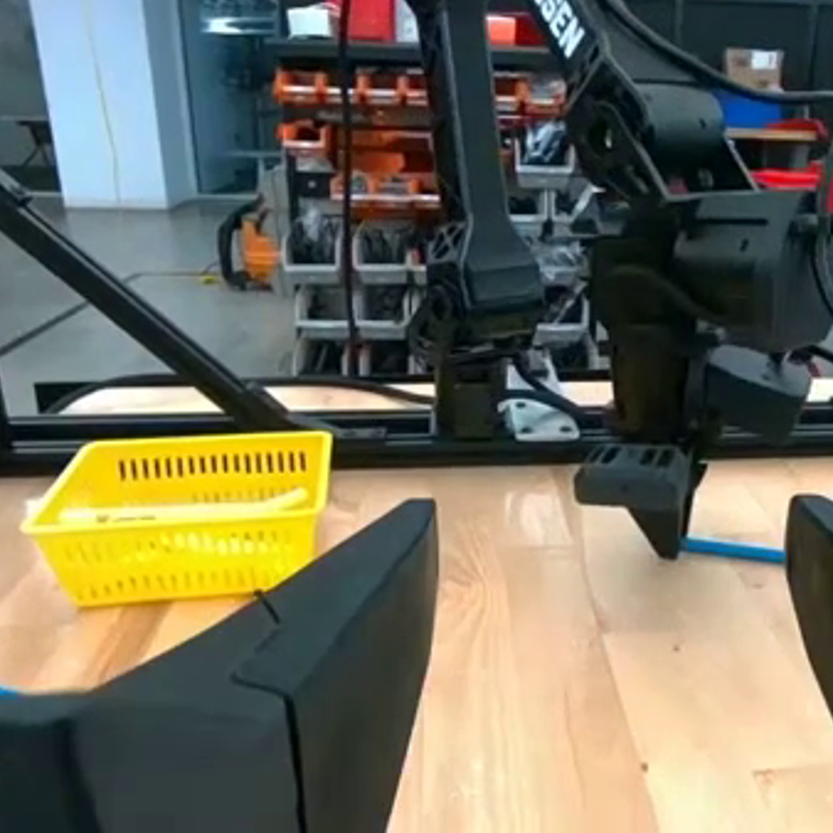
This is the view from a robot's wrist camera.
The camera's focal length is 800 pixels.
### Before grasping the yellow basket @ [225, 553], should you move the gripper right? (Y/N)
N.

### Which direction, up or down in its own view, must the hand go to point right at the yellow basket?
Down.

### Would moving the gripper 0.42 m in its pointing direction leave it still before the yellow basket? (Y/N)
N.

